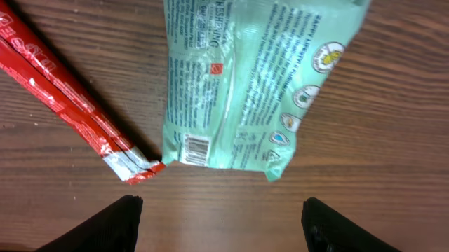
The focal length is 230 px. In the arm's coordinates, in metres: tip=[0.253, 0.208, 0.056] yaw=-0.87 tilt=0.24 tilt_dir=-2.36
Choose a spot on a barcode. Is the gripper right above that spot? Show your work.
Barcode: pixel (195, 155)
Spot straight below the gripper: (221, 140)
Gap right in the image ≈ -0.016 m
Gap up in the image ≈ -0.014 m
Image right, in the arm's axes = (cos(yaw), sin(yaw)) = (cos(-0.87), sin(-0.87)) = (0.645, -0.764)
Image up, in the arm's axes = (-sin(yaw), cos(yaw)) = (0.764, 0.645)
Move = gap right * image right + gap up * image up = -0.016 * (0.645, -0.764) + (-0.014) * (0.764, 0.645) = (-0.021, 0.003) m
Target = tip + move = (0.253, 0.208) + (-0.021, 0.003) = (0.232, 0.211) m
Length of the move = sqrt((-0.021)^2 + 0.003^2) = 0.021 m
Lined up (within 0.02 m)? 0.021 >= 0.02, so no
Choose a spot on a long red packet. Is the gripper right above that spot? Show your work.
Long red packet: pixel (30, 63)
Spot straight below the gripper: (221, 140)
Gap right in the image ≈ -0.093 m
Gap up in the image ≈ 0.042 m
Image right, in the arm's axes = (cos(yaw), sin(yaw)) = (cos(-0.87), sin(-0.87)) = (0.645, -0.764)
Image up, in the arm's axes = (-sin(yaw), cos(yaw)) = (0.764, 0.645)
Move = gap right * image right + gap up * image up = -0.093 * (0.645, -0.764) + 0.042 * (0.764, 0.645) = (-0.028, 0.098) m
Target = tip + move = (0.253, 0.208) + (-0.028, 0.098) = (0.225, 0.306) m
Length of the move = sqrt((-0.028)^2 + 0.098^2) = 0.102 m
Lined up (within 0.02 m)? 0.102 >= 0.02, so no
